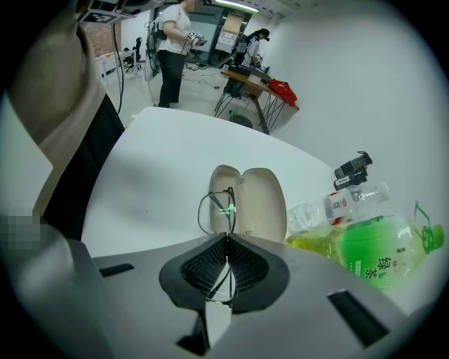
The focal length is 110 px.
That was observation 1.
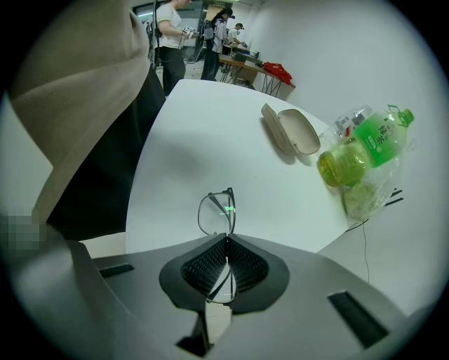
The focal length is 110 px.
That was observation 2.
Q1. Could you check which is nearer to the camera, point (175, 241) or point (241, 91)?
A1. Point (175, 241)

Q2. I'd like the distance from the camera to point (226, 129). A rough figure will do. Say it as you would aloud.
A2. Twenty-three centimetres

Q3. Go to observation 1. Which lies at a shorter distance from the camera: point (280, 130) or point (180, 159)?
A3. Point (180, 159)

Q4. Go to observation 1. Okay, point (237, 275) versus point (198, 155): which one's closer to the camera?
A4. Point (237, 275)

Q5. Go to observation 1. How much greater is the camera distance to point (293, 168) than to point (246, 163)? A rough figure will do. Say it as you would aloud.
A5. Six centimetres

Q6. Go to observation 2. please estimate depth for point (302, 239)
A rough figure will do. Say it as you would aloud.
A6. Seventeen centimetres

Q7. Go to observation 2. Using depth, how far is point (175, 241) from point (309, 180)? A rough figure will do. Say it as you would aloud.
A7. Thirty-one centimetres

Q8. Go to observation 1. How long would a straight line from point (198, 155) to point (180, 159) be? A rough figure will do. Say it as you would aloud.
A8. Four centimetres

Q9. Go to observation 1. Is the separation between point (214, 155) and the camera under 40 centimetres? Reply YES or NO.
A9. YES

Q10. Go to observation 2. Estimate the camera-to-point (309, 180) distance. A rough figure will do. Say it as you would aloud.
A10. Twenty-three centimetres

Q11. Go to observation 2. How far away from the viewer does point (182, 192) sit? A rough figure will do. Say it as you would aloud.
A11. Fifteen centimetres

